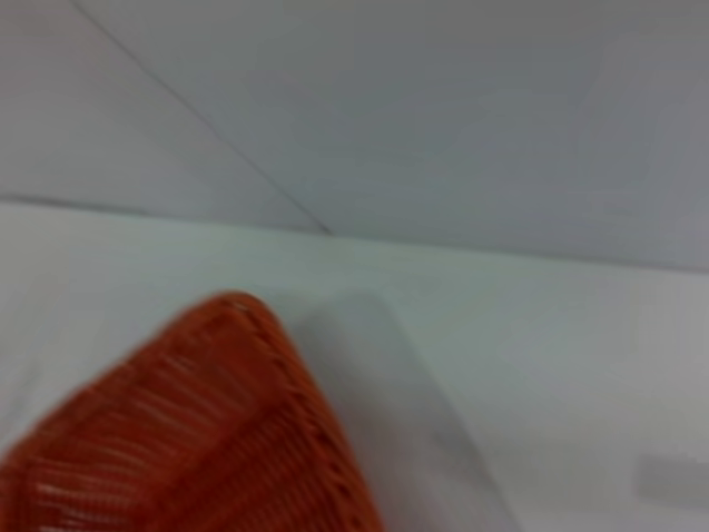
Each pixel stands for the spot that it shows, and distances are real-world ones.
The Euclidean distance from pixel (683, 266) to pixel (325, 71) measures 0.20 meters.
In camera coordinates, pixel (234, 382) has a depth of 0.40 meters.
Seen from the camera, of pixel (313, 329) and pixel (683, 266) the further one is pixel (313, 329).
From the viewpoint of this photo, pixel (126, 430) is 0.40 meters away.
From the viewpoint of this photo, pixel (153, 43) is 0.32 meters away.
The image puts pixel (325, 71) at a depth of 0.29 meters.
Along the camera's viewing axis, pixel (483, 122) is 0.28 meters out.
